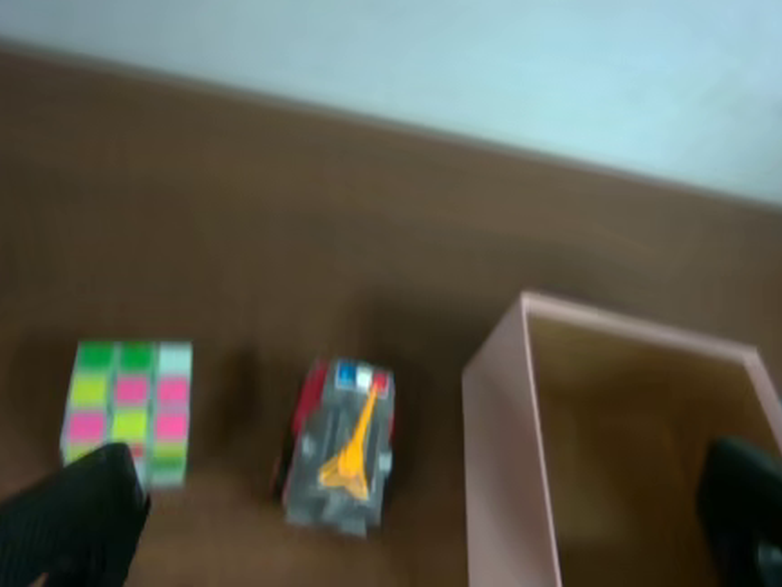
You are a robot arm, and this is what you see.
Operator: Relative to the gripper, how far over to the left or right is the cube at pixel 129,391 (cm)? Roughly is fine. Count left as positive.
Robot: +15
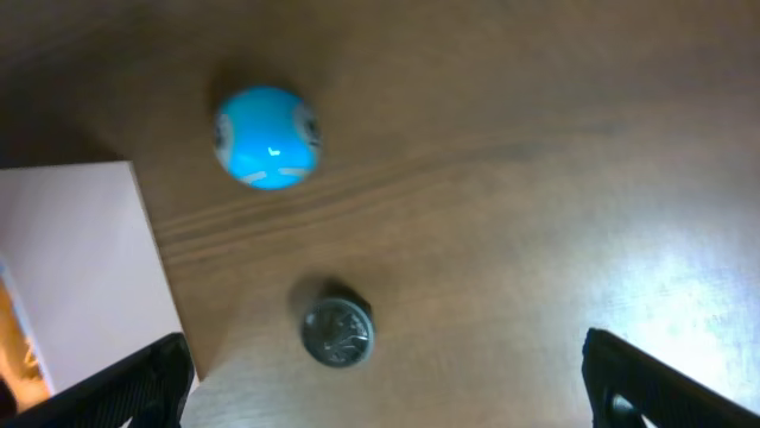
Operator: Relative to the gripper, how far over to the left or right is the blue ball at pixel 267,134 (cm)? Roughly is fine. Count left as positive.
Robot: +6
